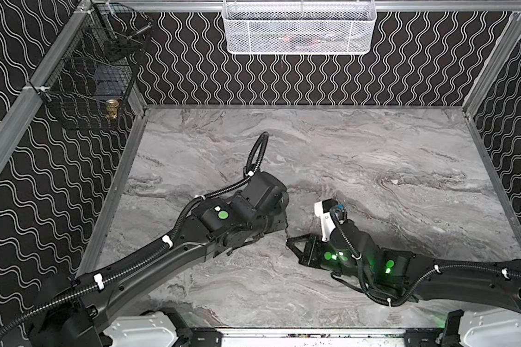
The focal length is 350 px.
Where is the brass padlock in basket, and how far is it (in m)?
(111, 105), 0.821 m
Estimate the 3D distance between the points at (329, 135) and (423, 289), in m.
0.651
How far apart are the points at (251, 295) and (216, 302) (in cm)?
8.3
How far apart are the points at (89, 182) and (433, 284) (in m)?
0.891
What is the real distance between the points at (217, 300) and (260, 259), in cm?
13.8
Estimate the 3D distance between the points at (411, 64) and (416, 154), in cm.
29.4
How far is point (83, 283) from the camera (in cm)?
42.7
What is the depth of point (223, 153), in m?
1.097
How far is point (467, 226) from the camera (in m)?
0.943
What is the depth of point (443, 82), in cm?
117.6
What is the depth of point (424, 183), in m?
1.030
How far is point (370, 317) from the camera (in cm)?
80.4
